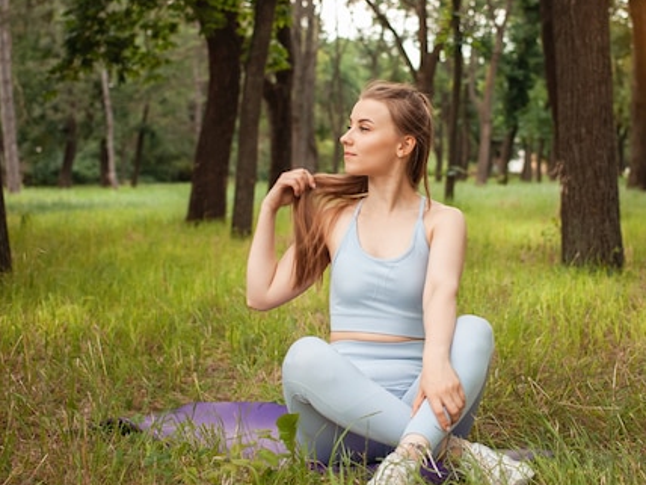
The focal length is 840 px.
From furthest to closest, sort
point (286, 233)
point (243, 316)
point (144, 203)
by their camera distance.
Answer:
point (144, 203)
point (286, 233)
point (243, 316)

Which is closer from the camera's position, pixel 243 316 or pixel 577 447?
pixel 577 447

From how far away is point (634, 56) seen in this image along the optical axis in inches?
842

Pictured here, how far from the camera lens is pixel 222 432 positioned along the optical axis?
3.58 metres

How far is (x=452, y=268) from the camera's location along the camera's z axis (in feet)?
10.5

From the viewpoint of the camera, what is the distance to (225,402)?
4369mm

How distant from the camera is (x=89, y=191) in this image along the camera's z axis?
3204 centimetres

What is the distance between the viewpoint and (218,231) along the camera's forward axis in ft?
39.6

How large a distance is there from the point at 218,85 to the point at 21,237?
459 cm

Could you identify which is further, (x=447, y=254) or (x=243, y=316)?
(x=243, y=316)

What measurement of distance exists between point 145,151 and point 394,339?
165 feet

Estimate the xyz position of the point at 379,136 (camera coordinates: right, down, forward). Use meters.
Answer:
(0.22, -0.42, 3.34)

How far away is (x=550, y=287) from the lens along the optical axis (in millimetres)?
6770

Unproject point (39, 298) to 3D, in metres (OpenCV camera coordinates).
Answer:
(-2.17, 0.43, 6.37)

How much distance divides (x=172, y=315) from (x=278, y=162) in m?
10.5

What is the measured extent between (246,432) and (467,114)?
37.5m

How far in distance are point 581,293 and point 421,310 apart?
3497 millimetres

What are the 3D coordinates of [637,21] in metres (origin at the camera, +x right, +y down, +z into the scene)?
(7.55, -5.29, 20.59)

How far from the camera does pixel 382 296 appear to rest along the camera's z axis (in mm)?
3326

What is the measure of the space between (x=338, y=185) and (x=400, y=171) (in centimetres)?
29

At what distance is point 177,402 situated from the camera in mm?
4483

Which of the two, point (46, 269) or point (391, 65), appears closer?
point (46, 269)

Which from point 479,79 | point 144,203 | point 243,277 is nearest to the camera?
point 243,277
